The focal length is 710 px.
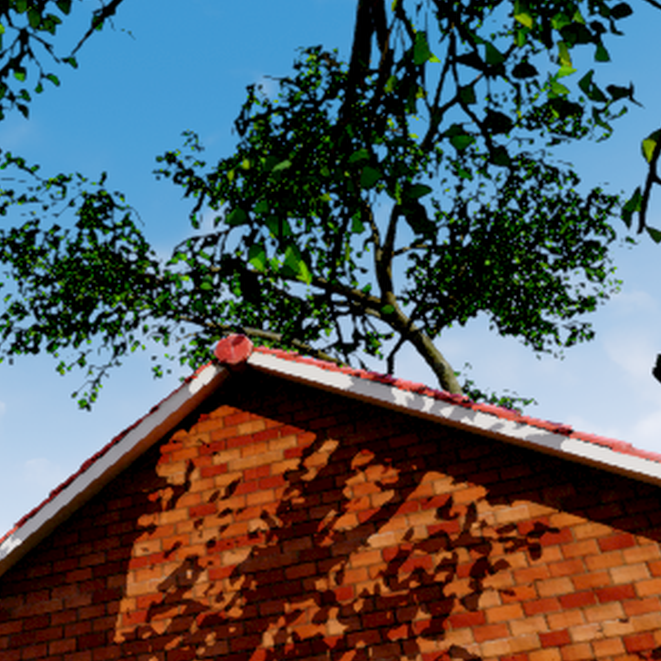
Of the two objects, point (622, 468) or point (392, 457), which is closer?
point (622, 468)

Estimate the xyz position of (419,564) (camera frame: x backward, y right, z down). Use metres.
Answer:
(-7.06, 0.76, 2.08)

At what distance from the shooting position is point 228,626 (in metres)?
7.15

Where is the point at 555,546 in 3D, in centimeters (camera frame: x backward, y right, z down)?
(-692, 193, 184)

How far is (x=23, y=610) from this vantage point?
7571 millimetres

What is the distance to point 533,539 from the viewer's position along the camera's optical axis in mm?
6971

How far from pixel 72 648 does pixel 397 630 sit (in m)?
3.21

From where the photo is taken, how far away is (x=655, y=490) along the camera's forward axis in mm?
6948

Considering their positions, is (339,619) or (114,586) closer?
(339,619)

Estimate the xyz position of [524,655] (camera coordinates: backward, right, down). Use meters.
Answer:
(-6.63, 1.56, 2.65)

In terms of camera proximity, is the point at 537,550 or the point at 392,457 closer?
the point at 537,550

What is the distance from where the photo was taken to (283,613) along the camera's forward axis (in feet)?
23.3

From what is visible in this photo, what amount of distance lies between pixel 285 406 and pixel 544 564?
9.33 feet

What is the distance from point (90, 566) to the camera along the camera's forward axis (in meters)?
7.62

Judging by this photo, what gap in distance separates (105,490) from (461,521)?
148 inches

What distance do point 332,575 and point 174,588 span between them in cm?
160

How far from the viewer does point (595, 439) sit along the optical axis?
691cm

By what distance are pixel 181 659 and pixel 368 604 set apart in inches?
72.8

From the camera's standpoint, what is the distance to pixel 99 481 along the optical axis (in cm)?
778

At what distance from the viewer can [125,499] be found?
7.85 meters

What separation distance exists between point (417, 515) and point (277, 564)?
144 cm
